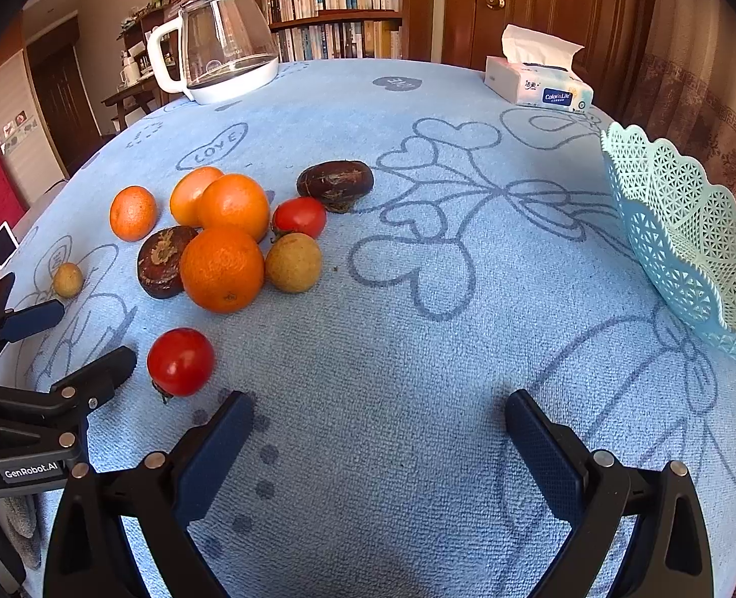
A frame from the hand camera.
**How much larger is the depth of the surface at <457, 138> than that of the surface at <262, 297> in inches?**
3.2 inches

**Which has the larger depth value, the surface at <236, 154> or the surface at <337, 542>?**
the surface at <236, 154>

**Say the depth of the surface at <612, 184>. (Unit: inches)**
4.9 inches

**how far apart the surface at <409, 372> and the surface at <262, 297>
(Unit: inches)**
3.0 inches

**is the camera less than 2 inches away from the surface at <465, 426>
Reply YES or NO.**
NO

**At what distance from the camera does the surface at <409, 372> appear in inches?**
4.5 inches

